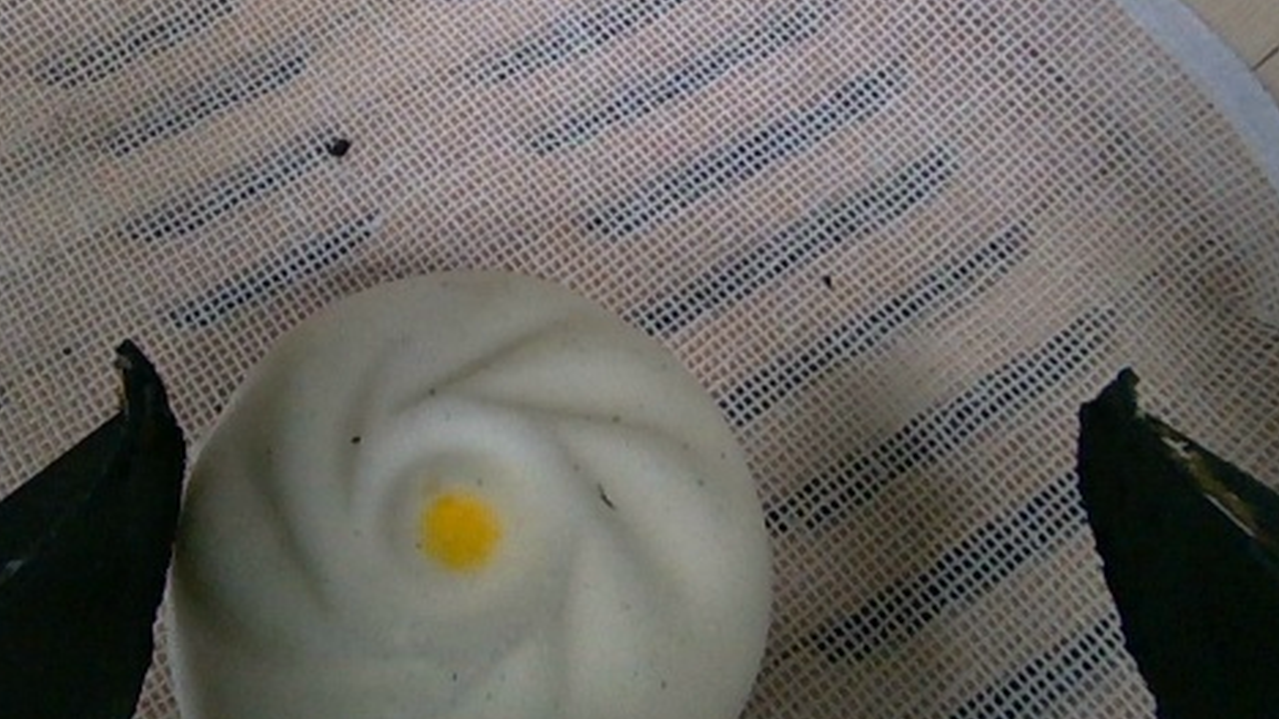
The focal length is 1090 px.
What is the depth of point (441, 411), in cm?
9.2
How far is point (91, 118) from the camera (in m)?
0.139
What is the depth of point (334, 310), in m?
0.106
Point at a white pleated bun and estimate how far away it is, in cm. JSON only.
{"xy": [465, 550], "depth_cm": 8.6}
